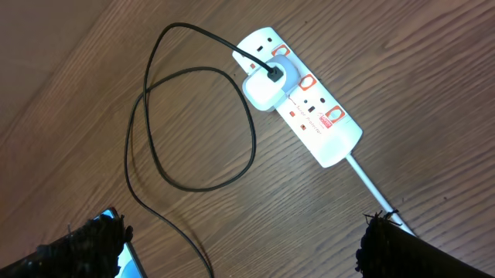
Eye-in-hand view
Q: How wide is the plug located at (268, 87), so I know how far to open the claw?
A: It's about 6.6 centimeters across.
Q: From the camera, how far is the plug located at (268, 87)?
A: The depth is 30.3 centimeters.
